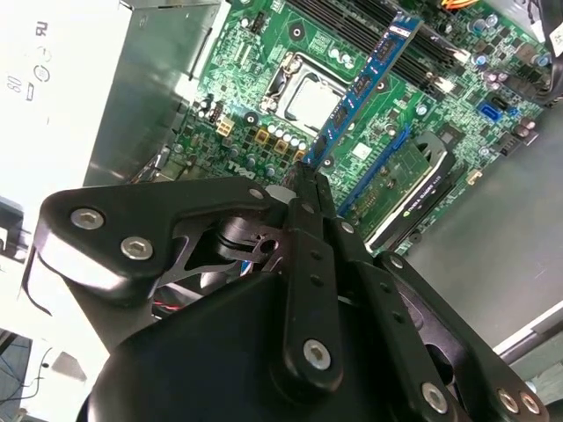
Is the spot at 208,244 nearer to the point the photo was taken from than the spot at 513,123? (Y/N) Y
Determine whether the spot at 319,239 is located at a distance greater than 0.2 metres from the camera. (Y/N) N
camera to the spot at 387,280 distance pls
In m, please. 0.101 metres
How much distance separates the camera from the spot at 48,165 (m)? 0.162 metres
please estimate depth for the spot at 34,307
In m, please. 0.086 metres
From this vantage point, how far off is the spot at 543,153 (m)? 0.251 metres
